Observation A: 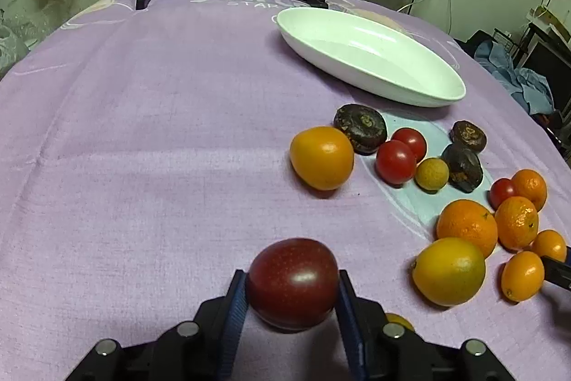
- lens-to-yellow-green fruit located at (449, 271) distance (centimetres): 11.8
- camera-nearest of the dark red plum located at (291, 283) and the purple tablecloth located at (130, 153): dark red plum
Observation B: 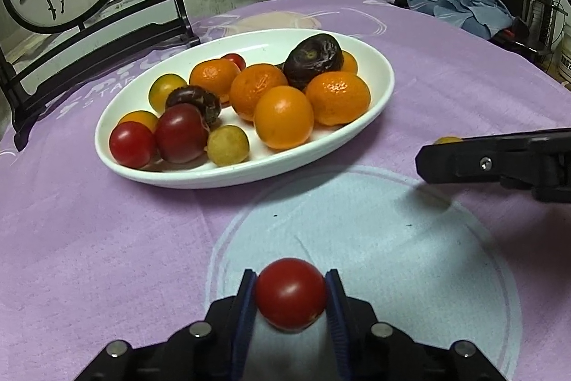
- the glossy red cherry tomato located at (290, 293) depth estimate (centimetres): 10.1
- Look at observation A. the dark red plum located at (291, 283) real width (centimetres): 3.6
